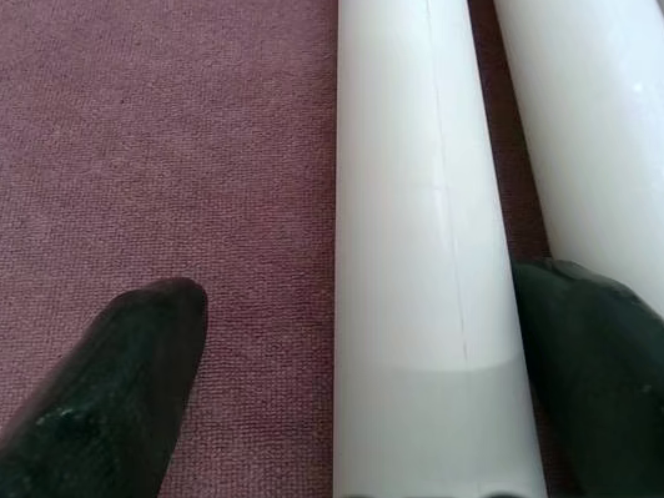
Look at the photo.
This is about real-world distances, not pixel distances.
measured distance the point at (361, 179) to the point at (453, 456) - 5.1 centimetres
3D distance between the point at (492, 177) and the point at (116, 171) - 9.0 centimetres
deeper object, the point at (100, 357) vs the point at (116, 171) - the point at (116, 171)
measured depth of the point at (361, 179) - 9.7 centimetres
